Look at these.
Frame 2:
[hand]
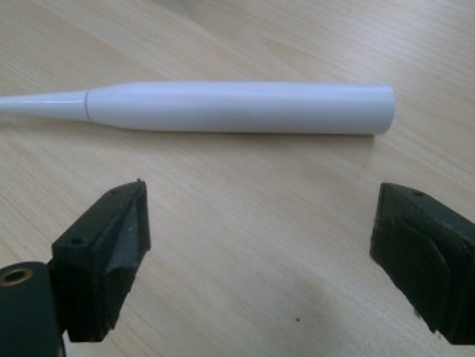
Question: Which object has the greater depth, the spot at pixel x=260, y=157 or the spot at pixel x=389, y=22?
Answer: The spot at pixel x=389, y=22

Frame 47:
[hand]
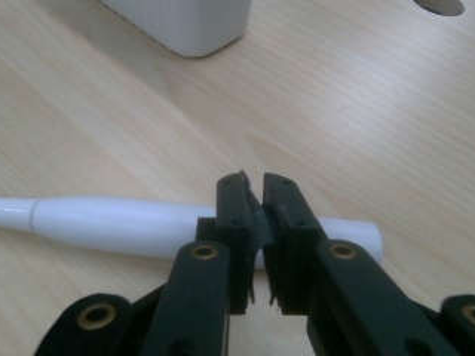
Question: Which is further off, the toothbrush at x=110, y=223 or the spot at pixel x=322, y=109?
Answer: The spot at pixel x=322, y=109

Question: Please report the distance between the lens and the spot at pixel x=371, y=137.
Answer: 20.9cm

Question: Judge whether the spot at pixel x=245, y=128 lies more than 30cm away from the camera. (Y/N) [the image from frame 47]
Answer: N

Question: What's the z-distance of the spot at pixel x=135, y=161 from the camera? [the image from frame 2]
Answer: 16.1cm

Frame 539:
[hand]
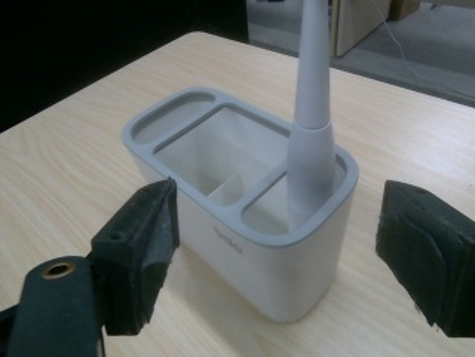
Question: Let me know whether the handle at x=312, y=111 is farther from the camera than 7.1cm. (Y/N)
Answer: Y

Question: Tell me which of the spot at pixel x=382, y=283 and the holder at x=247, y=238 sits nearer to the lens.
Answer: The holder at x=247, y=238

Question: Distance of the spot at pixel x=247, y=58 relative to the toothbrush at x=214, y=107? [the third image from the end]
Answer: 6.2cm

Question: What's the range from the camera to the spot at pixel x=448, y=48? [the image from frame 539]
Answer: 166.2cm

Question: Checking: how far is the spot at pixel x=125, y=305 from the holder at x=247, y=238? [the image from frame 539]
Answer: 8.5cm

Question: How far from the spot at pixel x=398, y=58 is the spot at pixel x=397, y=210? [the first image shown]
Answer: 15.9cm

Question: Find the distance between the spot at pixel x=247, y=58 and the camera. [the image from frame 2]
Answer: 20.2cm

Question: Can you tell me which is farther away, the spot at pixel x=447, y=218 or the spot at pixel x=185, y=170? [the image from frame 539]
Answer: The spot at pixel x=185, y=170

